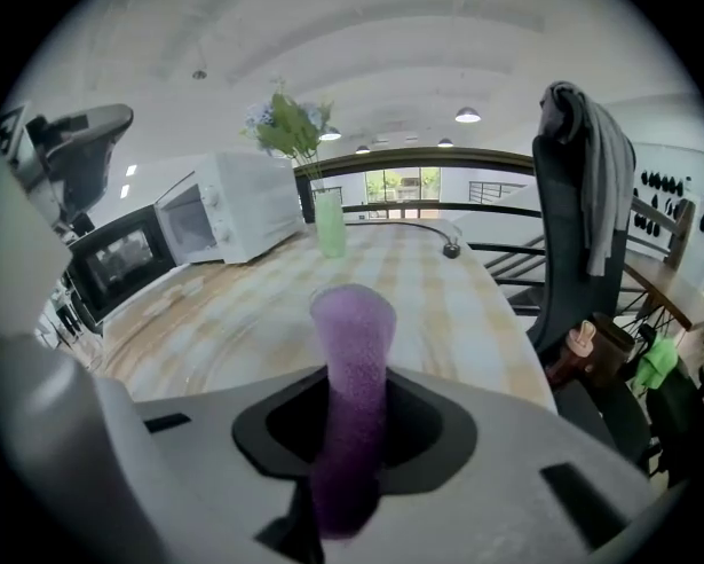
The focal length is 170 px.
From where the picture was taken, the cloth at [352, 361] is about 3.4 inches away.
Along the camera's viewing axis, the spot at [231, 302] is 9.5 inches out.
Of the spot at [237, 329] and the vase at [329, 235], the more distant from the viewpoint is the vase at [329, 235].
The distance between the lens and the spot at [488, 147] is 139.6 inches.
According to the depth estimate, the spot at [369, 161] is 24.9 inches from the camera.
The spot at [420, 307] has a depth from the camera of 7.2 inches.
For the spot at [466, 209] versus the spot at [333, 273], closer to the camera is the spot at [333, 273].
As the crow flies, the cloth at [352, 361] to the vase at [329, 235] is 10.5 inches.
